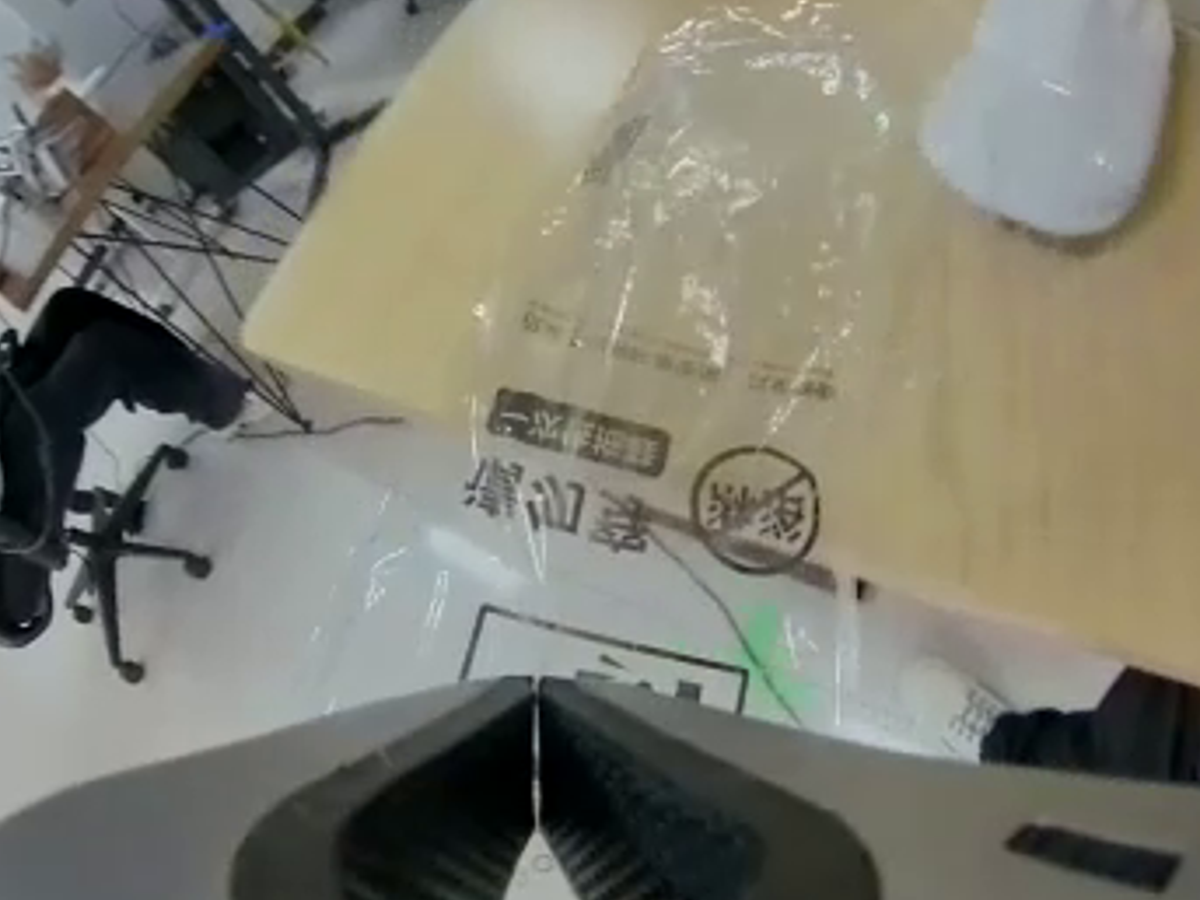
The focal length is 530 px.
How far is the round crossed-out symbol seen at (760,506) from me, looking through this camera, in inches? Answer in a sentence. The round crossed-out symbol seen at (760,506) sits 7.0 in from the camera.
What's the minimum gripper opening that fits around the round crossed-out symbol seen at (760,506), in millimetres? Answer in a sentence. Side to side, the width of the round crossed-out symbol seen at (760,506) is about 47 mm.
